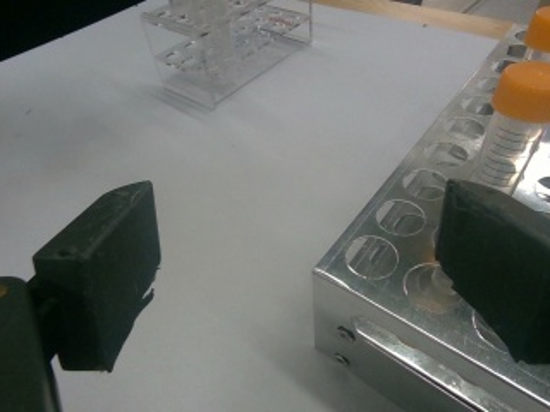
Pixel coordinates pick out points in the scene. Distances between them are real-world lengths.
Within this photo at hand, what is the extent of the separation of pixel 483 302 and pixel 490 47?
1.287 ft

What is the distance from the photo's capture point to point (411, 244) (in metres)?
0.142

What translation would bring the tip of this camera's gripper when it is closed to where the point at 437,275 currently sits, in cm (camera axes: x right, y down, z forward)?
(5.0, 1.8, 2.0)

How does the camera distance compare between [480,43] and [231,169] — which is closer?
[231,169]

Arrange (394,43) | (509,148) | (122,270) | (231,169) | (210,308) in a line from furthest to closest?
1. (394,43)
2. (231,169)
3. (210,308)
4. (509,148)
5. (122,270)

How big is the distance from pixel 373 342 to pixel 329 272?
0.035m

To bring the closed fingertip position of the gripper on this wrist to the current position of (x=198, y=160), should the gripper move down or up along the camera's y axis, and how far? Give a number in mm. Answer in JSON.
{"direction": "up", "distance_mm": 43}

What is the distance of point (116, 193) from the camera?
0.295 feet

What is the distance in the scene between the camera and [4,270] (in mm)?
246

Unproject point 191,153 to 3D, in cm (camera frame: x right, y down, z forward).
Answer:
(-6.9, -4.3, 30.9)

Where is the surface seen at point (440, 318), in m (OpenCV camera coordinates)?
(0.054, 0.037, 0.122)

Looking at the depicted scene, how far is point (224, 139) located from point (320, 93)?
105 mm

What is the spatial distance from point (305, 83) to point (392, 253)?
0.265m

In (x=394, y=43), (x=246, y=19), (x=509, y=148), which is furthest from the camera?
(x=394, y=43)

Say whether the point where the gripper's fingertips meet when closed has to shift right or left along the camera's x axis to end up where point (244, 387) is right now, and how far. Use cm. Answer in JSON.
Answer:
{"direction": "left", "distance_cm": 2.3}

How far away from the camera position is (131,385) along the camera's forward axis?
18.9cm

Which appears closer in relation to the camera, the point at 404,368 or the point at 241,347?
the point at 404,368

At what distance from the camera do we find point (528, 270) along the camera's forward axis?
70 millimetres

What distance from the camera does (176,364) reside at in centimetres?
19.4

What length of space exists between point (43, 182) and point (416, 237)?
0.293 metres

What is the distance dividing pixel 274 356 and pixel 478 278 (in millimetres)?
134

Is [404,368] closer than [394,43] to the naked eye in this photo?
Yes

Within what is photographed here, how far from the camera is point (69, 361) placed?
71 millimetres

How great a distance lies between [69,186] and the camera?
0.297 metres

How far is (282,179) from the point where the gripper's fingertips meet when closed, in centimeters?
17.0

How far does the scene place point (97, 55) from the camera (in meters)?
0.455

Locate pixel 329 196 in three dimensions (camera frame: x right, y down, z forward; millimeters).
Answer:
(38, -7, 264)
